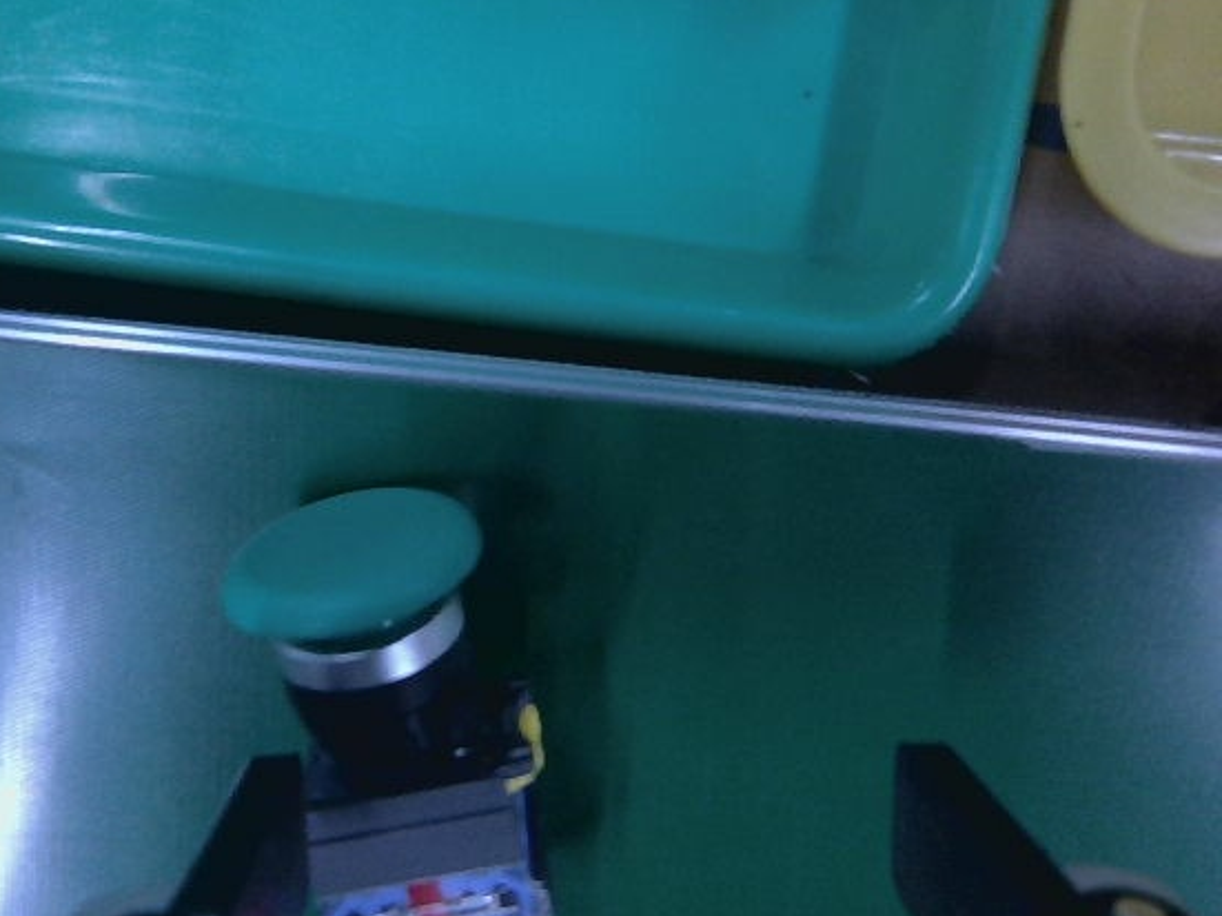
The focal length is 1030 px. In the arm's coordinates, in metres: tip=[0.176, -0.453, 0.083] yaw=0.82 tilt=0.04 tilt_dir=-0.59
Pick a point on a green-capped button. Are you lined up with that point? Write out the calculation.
Green-capped button: pixel (358, 562)
Going straight down, the gripper lands at: (584, 719)
Gap right in the picture ≈ -0.034 m
Gap up in the picture ≈ 0.037 m
Picture right, in the arm's axes = (cos(yaw), sin(yaw)) = (cos(0.82), sin(0.82)) = (0.682, 0.731)
Picture up, in the arm's axes = (-sin(yaw), cos(yaw)) = (-0.731, 0.682)
Move = gap right * picture right + gap up * picture up = -0.034 * (0.682, 0.731) + 0.037 * (-0.731, 0.682) = (-0.050, 0.000) m
Goal = tip + move = (0.176, -0.453) + (-0.050, 0.000) = (0.126, -0.453) m
Length of the move = sqrt((-0.050)^2 + 0.000^2) = 0.050 m
Lined up (within 0.02 m)? 0.050 >= 0.02, so no
